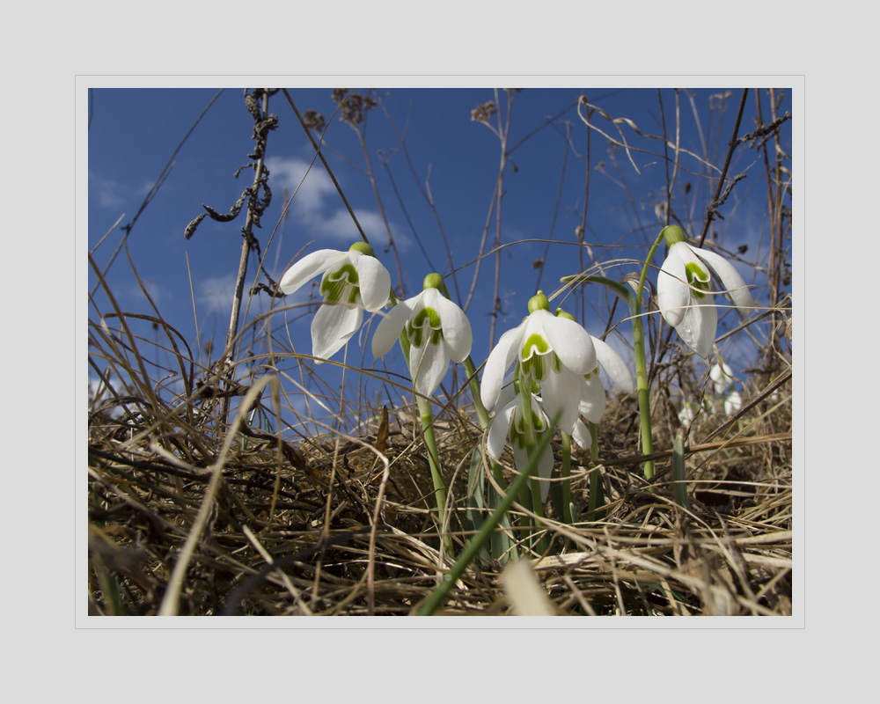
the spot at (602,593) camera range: 135 mm
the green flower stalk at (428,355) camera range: 159 mm
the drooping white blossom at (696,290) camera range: 157 mm
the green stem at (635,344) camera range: 167 mm
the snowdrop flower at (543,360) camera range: 143 mm
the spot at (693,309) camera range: 157 mm
